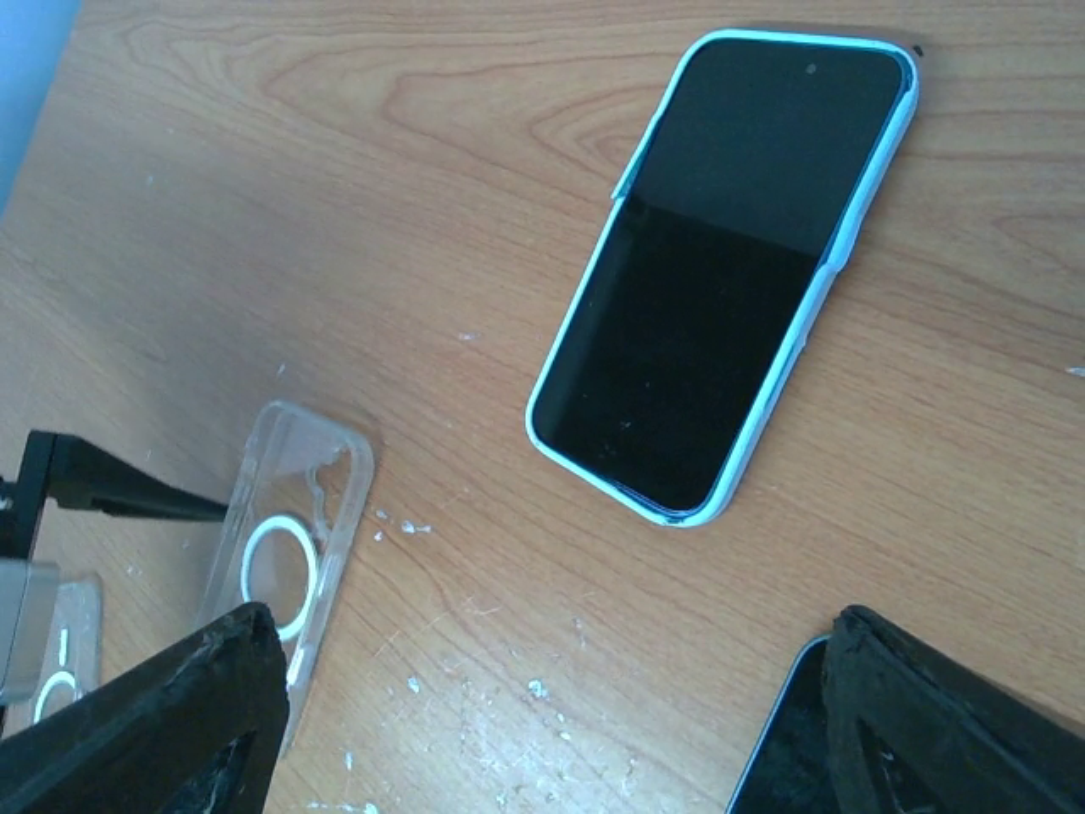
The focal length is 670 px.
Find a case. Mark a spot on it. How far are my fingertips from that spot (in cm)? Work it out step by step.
Where the fingertips would meet: at (552, 629), depth ≈ 9.6 cm
Case: at (834, 258), depth ≈ 18.4 cm
Ahead = object depth − fingertip depth = 18.4 − 9.6 = 8.8 cm
Right of the fingertips ≈ 8.0 cm
Down from the fingertips ≈ -7.3 cm
Distance = √(ahead² + right² + down²) = √(8.8² + 8.0² + (-7.3)²) = 14.0 cm
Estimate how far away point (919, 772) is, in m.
0.072
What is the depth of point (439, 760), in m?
0.241
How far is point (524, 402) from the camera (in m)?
0.246
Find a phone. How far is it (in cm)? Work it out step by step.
Position in the image: (748, 185)
Edges: (602, 490), (821, 36)
Size in pixels = √((821 − 602)² + (490 − 36)²) = 504 px
True size ≈ 15.2 cm
Distance = focal length × true size / size in pixels = 670 × 15.2 / 504 = 20.2 cm
